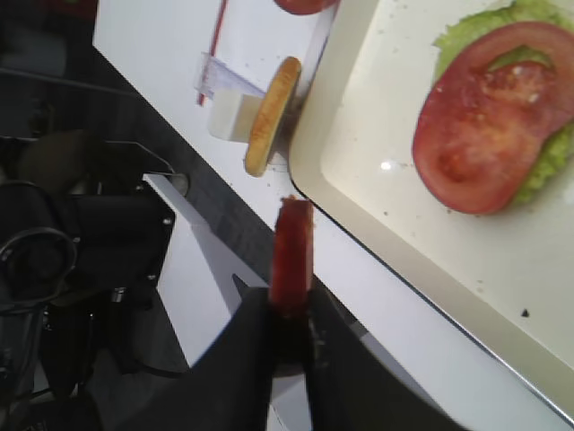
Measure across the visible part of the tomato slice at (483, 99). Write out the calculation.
True size: about 5.8 cm
Endpoints: (446, 71), (542, 144)
Apparent size = sqrt((542 - 446)^2 + (144 - 71)^2) = 121 px
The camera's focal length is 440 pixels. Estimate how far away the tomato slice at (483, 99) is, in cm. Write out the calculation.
Distance from the camera = focal length * true size / apparent size = 440 * 5.8 / 121 = 21.1 cm
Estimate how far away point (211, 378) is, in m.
0.08
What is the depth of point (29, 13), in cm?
285.4
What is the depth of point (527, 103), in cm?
19.2
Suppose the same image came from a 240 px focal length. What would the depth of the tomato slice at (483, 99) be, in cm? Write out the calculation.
Distance from the camera = focal length * true size / apparent size = 240 * 5.8 / 121 = 11.5 cm
